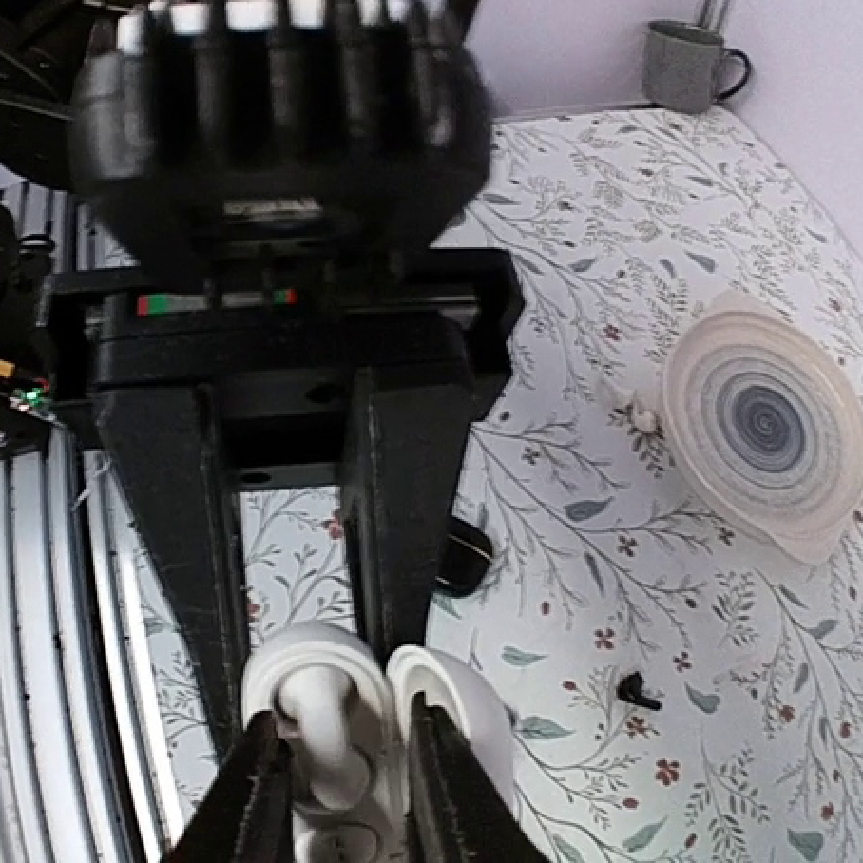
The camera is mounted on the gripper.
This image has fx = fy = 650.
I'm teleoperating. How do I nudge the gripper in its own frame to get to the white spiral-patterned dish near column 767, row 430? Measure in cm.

right by 30.8, then down by 10.1, then forward by 29.0

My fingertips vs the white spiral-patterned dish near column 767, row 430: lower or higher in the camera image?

lower

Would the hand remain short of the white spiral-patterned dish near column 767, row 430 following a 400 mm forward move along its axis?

no

